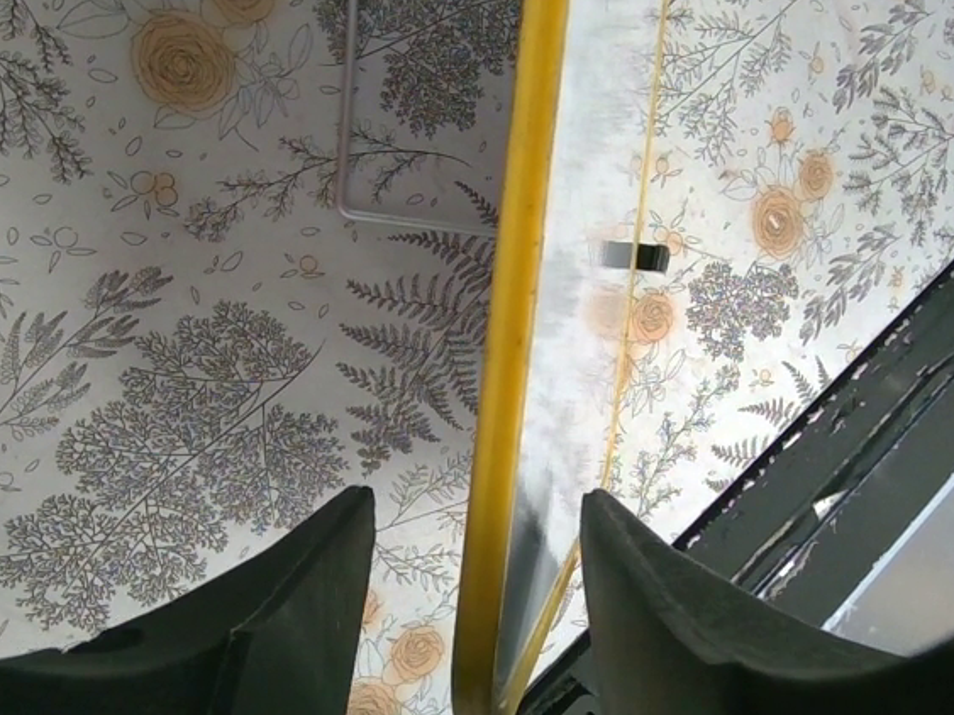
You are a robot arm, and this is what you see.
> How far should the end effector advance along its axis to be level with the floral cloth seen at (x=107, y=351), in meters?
0.122
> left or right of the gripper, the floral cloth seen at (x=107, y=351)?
left
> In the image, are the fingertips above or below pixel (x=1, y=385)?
below
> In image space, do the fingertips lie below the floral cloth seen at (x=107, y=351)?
yes
